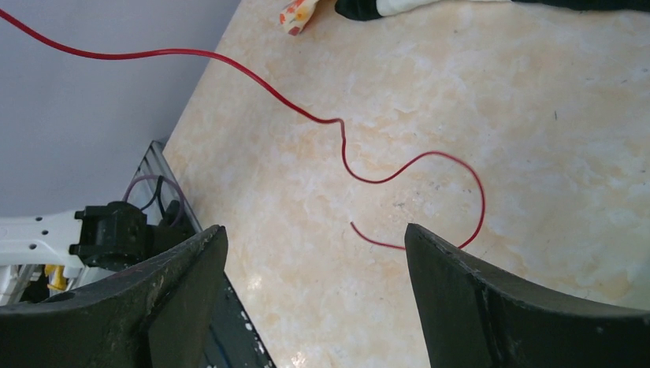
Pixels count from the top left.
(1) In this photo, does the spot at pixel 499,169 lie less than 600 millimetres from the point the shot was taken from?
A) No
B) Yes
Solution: B
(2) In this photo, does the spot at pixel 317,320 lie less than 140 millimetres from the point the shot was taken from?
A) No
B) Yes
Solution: A
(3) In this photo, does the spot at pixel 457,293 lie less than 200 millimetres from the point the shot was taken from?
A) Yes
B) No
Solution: A
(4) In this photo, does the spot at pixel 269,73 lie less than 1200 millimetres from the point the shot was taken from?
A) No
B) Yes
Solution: B
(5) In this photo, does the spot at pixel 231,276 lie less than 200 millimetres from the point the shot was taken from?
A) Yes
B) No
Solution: B
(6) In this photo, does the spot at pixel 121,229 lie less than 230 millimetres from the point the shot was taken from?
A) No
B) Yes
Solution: A
